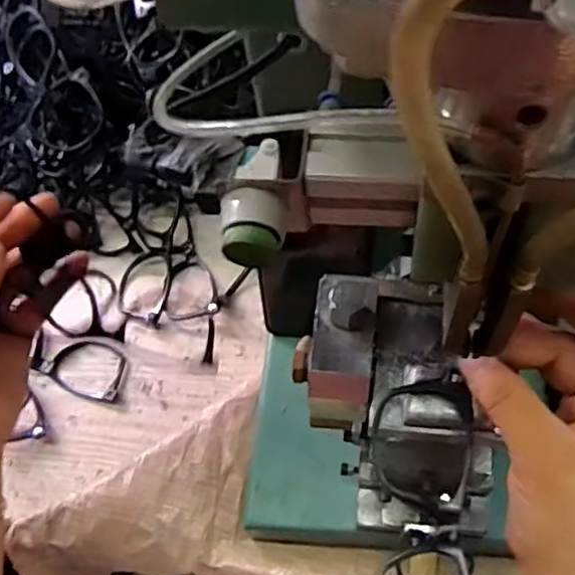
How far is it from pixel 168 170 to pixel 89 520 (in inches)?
12.93

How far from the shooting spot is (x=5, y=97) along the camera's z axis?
0.59 metres

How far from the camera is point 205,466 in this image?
48.1 centimetres

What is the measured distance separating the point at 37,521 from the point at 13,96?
0.35m

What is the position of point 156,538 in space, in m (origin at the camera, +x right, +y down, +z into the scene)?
(-0.096, 0.183, 0.462)

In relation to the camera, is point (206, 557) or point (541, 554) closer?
point (541, 554)

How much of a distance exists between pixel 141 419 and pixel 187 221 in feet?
0.63

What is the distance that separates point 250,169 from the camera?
240mm

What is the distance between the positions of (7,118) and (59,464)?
0.30 m

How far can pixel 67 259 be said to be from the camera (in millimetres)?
436

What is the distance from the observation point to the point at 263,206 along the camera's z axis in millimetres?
225

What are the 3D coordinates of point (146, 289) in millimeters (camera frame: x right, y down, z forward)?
(-126, 3, 594)

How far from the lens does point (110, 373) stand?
1.827 feet

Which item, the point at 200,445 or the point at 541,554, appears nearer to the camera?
the point at 541,554

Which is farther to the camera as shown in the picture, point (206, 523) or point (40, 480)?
point (40, 480)

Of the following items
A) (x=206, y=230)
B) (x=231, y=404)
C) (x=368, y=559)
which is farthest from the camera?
(x=206, y=230)

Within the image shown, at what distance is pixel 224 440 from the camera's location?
49.2 centimetres

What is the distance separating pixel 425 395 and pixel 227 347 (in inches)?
10.73

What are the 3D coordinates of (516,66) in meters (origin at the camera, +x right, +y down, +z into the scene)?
(0.055, -0.053, 0.157)

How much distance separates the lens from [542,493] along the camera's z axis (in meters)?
0.25

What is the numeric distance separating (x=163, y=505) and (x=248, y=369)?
13.2 cm

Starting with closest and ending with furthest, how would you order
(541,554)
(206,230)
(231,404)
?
(541,554) → (231,404) → (206,230)

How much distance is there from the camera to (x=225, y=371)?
1.787 ft
